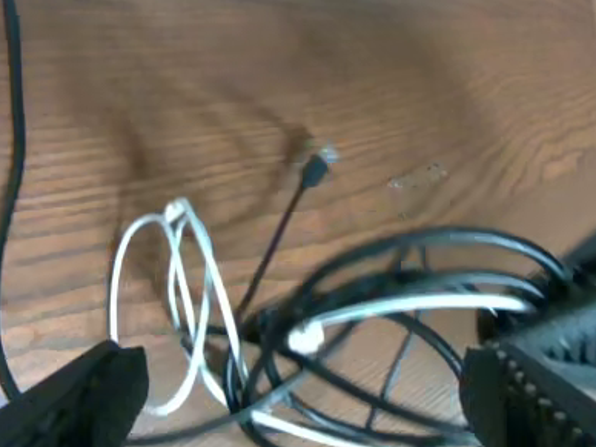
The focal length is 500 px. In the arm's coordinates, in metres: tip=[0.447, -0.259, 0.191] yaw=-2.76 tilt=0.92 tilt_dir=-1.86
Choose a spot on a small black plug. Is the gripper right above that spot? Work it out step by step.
Small black plug: at (317, 165)
Where the gripper would land: (48, 327)
Gap right in the picture: about 0.167 m
Gap up in the picture: about 0.113 m
Picture right, in the arm's axes = (cos(yaw), sin(yaw)) = (cos(-2.76), sin(-2.76)) = (-0.928, -0.372)
Picture up, in the arm's axes = (-sin(yaw), cos(yaw)) = (0.372, -0.928)
Move = gap right * picture right + gap up * picture up = 0.167 * (-0.928, -0.372) + 0.113 * (0.372, -0.928) = (-0.113, -0.167) m
Target = tip + move = (0.447, -0.259) + (-0.113, -0.167) = (0.334, -0.426) m
Distance to move = sqrt((-0.113)^2 + (-0.167)^2) = 0.202 m
Lined up (within 0.02 m)? 0.202 >= 0.02, so no
